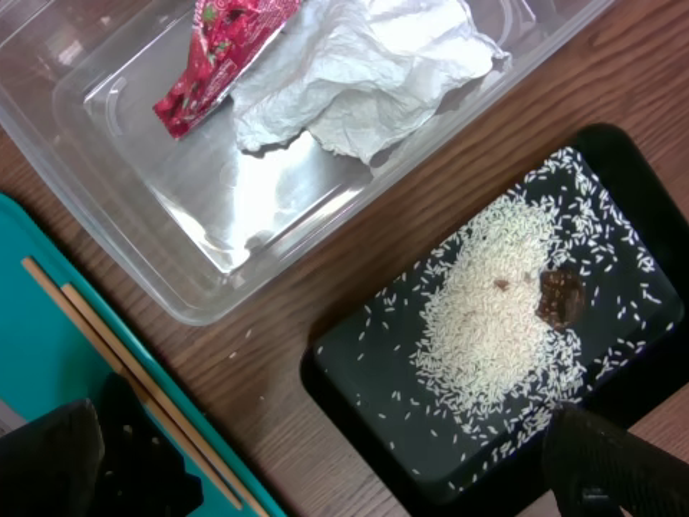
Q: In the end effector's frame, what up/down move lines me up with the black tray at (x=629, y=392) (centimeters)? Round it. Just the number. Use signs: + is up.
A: -17
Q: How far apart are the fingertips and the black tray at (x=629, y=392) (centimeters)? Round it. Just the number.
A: 35
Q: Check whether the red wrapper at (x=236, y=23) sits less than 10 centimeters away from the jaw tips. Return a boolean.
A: false
